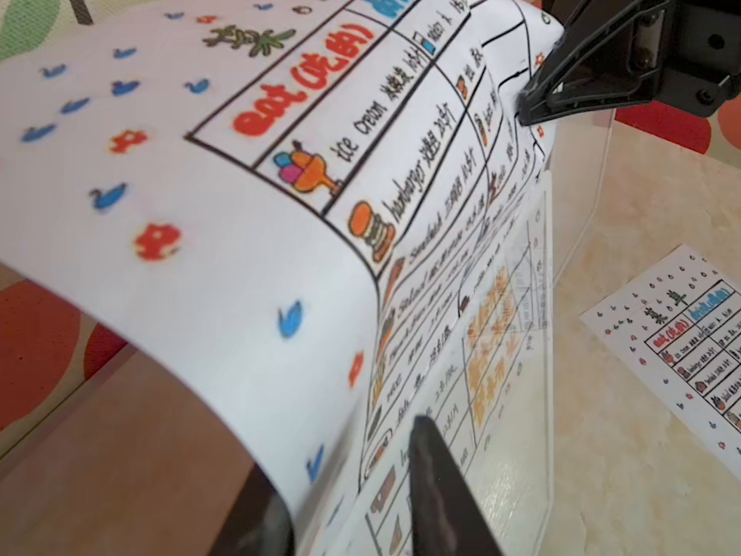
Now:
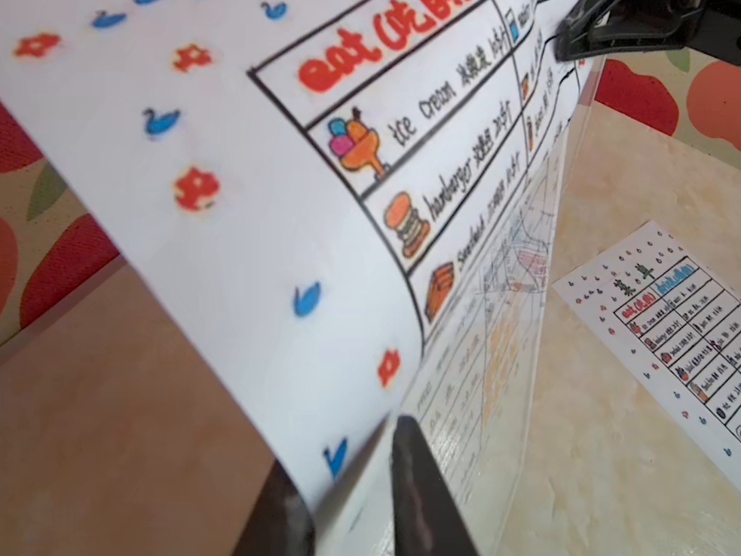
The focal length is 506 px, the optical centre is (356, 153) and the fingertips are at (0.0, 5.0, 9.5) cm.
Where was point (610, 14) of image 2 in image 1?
[567, 81]
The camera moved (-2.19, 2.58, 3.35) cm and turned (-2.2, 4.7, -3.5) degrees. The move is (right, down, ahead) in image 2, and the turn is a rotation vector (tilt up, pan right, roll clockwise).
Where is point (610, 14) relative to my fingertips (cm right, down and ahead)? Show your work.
Match in image 1: (567, 81)
Lens distortion: small
Without the rotation = (567, 81) rotated by (2.2, -4.7, 3.5) degrees = (525, 75)
Disparity in x = 525 - 610 = -85 px
Pixels from centre = 525 - 356 = 169 px
Depth = (focal length * move right - pixels from centre * move ahead) / disparity = (506 * (-2.19) - 169 * 3.35) / (-85) = (-1108.14 - 566.15) / (-85) = -1674.29 / (-85) = 19.7 cm
Right of the camera ≈ 9.9 cm
Down from the camera ≈ -5.1 cm
Offset = (right, down, depth) - fingertips = (9.9, -5.1, 19.7) - (0.0, 5.0, 9.5) = (9.9, -10.1, 10.2) cm
Would the fingertips close on that exact spot? no
